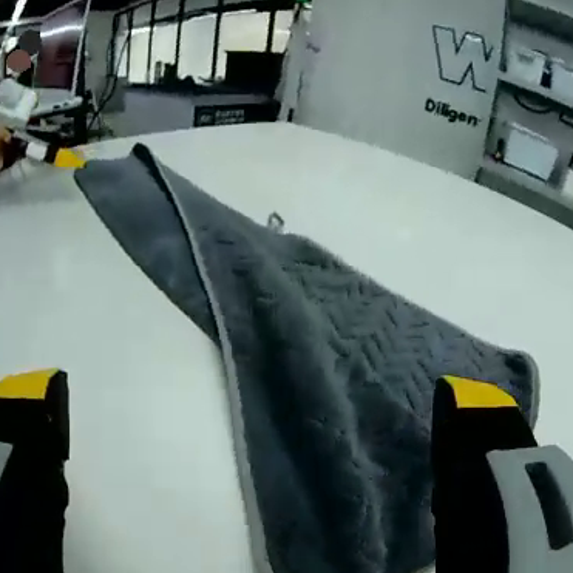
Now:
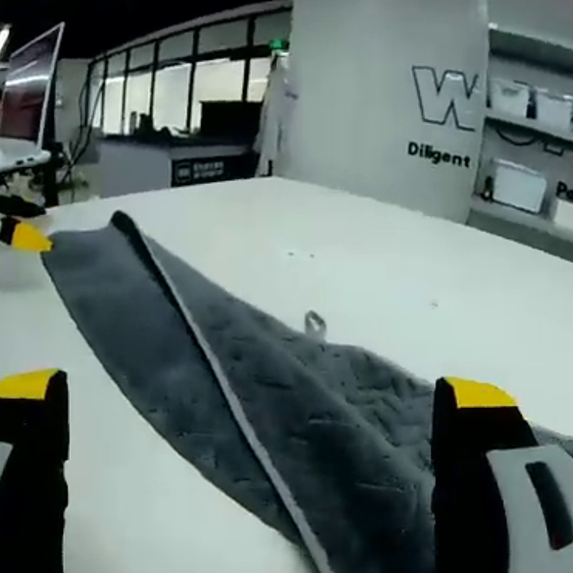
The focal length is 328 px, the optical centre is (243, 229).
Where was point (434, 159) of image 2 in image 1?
[451, 118]
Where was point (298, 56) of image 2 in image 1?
[321, 10]
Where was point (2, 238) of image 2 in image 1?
[46, 160]
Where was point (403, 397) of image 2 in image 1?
[328, 274]
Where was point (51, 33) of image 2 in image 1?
[81, 0]
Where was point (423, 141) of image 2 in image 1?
[441, 99]
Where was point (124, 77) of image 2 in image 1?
[150, 28]
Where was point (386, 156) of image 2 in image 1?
[404, 111]
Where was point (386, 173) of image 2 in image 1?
[403, 128]
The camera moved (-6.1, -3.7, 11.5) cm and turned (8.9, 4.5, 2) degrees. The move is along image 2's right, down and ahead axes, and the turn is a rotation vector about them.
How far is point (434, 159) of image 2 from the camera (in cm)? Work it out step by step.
In image 1: (451, 118)
Lens distortion: too large to triangulate
Depth by eye ≈ 218.5 cm
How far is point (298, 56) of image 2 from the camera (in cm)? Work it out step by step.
In image 1: (321, 10)
Lens distortion: too large to triangulate
Depth by eye ≈ 258.5 cm
